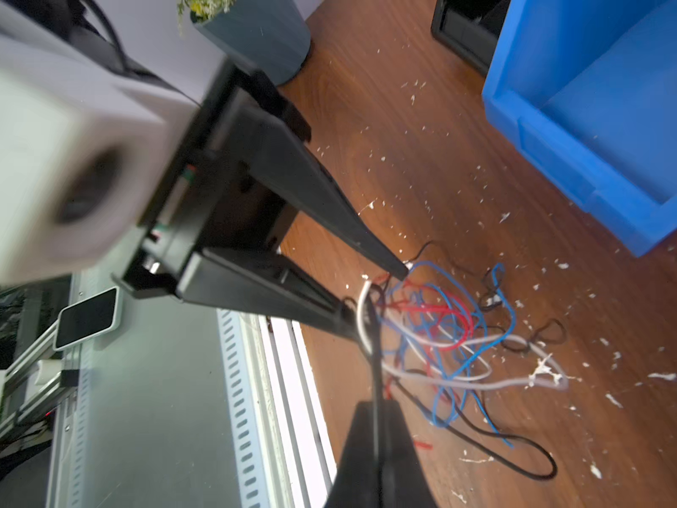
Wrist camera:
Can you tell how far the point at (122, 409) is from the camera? around 46.6 cm
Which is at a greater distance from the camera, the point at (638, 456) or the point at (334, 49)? the point at (334, 49)
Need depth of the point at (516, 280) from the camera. around 21.9 cm
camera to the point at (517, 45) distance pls around 18.8 cm
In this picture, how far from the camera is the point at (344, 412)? around 26.9 cm
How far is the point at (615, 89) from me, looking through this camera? around 21.6 cm
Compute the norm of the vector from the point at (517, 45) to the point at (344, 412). around 31.0 cm
